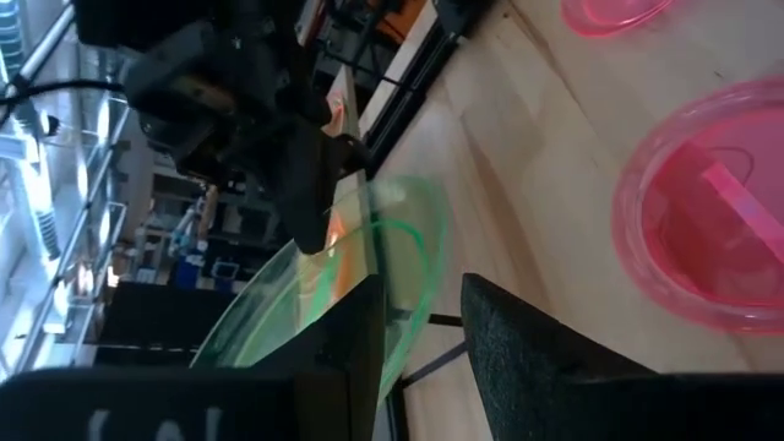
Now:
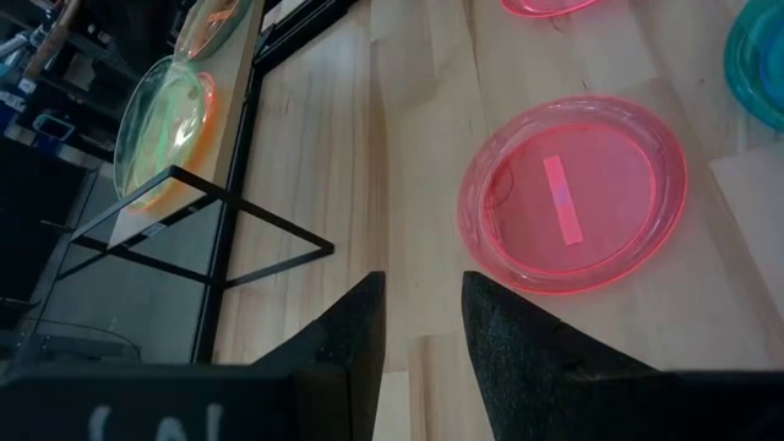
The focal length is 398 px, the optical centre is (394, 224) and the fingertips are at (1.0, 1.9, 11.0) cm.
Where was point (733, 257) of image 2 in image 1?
out of view
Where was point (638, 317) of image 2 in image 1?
out of view
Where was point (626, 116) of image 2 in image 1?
out of view
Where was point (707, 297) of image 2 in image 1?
out of view
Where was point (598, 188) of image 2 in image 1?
out of view
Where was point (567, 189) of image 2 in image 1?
[751, 197]
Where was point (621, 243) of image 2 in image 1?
out of view
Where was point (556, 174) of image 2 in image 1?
[728, 184]
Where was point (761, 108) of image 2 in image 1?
out of view
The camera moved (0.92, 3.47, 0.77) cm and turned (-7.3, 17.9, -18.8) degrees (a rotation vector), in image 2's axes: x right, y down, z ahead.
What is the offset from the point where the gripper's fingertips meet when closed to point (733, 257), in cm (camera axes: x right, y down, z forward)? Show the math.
Same point in image 1: out of view, so can't triangulate
Depth ≈ 22.5 cm
Right of the camera ≈ 19.4 cm
Down from the camera ≈ 1.9 cm
From the fingertips = (right, down, depth) − fingertips = (19.4, 1.9, 22.5) − (1.0, 1.9, 11.0) = (18.4, 0.0, 11.5) cm
Between the fingers? no
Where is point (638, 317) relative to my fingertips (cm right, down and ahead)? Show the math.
Same point in image 1: out of view, so can't triangulate
Depth ≈ 24.2 cm
Right of the camera ≈ 15.0 cm
Down from the camera ≈ 5.7 cm
From the fingertips = (right, down, depth) − fingertips = (15.0, 5.7, 24.2) − (1.0, 1.9, 11.0) = (14.0, 3.8, 13.2) cm
Between the fingers? no
